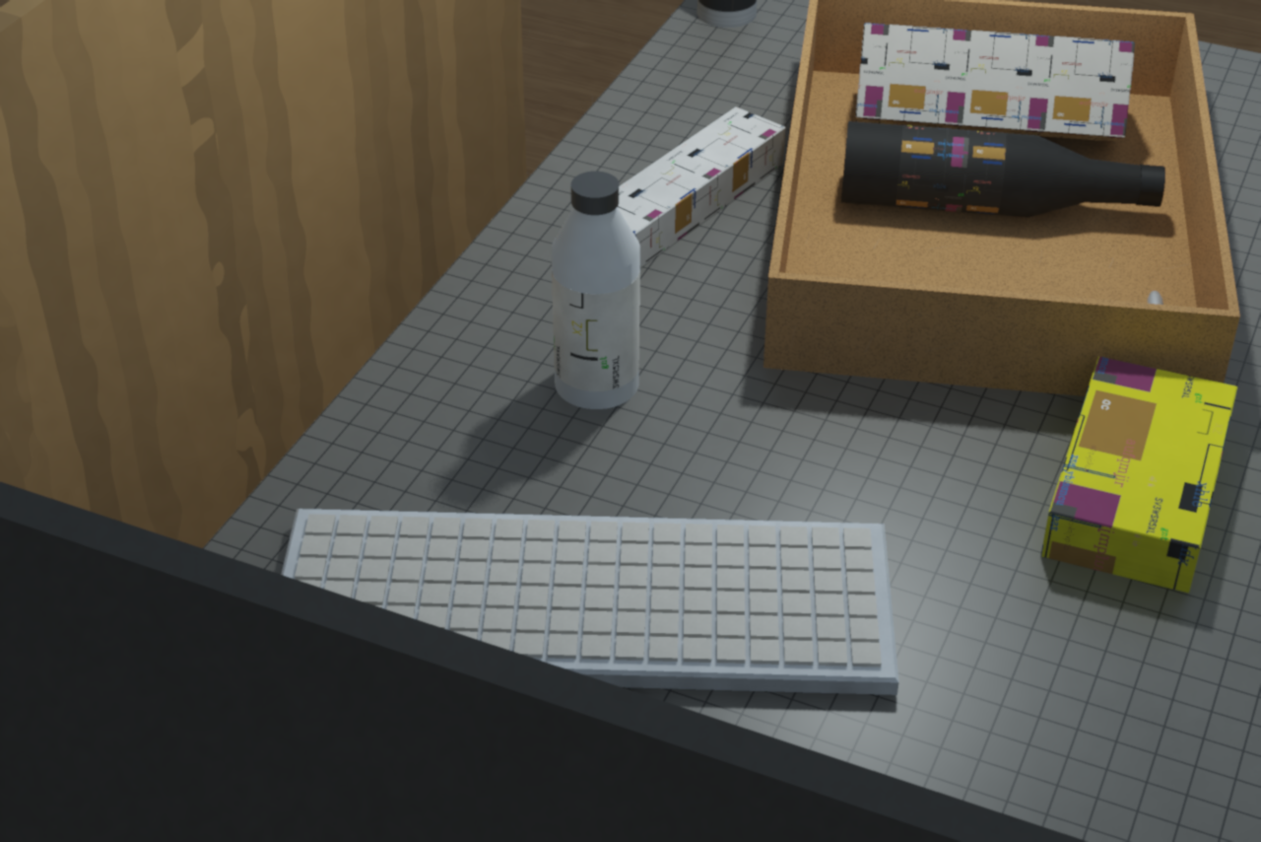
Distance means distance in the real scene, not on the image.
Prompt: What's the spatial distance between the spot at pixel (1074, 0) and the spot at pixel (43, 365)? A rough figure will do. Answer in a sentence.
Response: The segment joining the spot at pixel (1074, 0) and the spot at pixel (43, 365) has a length of 2.4 m.

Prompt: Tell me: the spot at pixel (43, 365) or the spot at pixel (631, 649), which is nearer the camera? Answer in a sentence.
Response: Between the spot at pixel (43, 365) and the spot at pixel (631, 649), the lens is nearest to the spot at pixel (631, 649).

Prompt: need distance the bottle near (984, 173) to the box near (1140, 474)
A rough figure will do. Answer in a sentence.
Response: Going straight from the bottle near (984, 173) to the box near (1140, 474) covers 0.3 m.

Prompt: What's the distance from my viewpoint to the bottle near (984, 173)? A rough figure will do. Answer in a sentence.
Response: Looking through the camera, the bottle near (984, 173) is about 1.5 m away.

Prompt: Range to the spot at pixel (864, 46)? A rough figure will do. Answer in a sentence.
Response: The spot at pixel (864, 46) is at a depth of 1.5 m.

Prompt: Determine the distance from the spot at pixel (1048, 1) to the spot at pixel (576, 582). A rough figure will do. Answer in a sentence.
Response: Measured point to point, the spot at pixel (1048, 1) and the spot at pixel (576, 582) are 2.4 m apart.

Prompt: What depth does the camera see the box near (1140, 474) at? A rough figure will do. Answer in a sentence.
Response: The z-distance from the camera to the box near (1140, 474) is 1.2 m.

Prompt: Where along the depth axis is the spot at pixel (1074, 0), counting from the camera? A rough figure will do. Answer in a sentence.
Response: From the lens, the spot at pixel (1074, 0) is about 3.4 m away.

